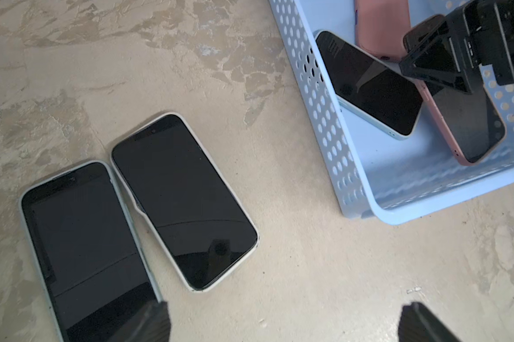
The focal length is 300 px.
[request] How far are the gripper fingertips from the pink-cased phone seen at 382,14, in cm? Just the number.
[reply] 37.2
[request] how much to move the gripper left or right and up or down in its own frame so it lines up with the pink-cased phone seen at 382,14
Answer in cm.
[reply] right 12.0, then up 5.9
